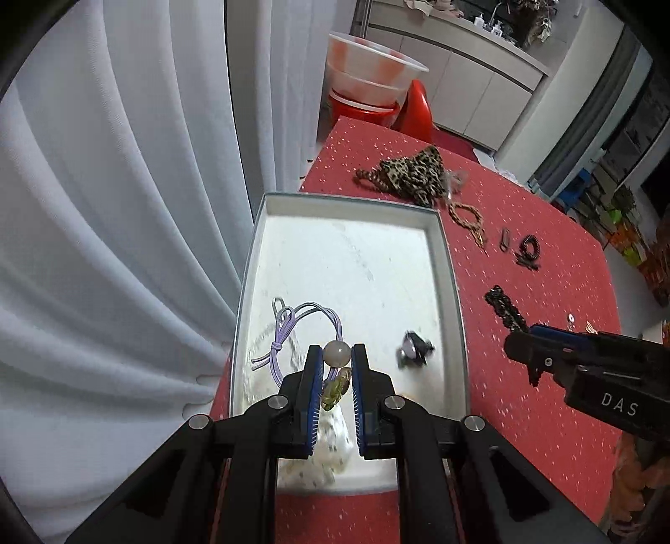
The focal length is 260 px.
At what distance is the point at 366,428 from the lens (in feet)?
0.221

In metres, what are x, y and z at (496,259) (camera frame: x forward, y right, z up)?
(0.325, 0.230, 0.036)

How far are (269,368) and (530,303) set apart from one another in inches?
14.03

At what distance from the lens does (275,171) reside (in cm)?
67.6

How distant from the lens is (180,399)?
471mm

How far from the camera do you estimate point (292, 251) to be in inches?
10.94

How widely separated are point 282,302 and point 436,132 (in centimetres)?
105.7

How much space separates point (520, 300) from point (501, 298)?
0.215 metres

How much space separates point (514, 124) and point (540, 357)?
1893mm

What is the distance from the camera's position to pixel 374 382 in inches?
3.44

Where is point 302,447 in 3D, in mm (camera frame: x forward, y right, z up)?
(62, -10, -46)

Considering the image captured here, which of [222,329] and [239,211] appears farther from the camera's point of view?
[222,329]

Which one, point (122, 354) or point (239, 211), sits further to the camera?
point (239, 211)

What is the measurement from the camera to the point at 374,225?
0.309m

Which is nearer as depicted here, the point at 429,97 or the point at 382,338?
the point at 382,338

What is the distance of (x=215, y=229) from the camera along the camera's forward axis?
0.413 meters

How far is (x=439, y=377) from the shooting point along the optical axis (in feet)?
0.784

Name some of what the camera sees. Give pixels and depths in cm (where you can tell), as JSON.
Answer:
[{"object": "white box", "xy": [450, 268], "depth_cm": 26.4}, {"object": "red table", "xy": [545, 260], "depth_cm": 34.8}, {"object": "lilac cord hair tie", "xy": [293, 331]}]
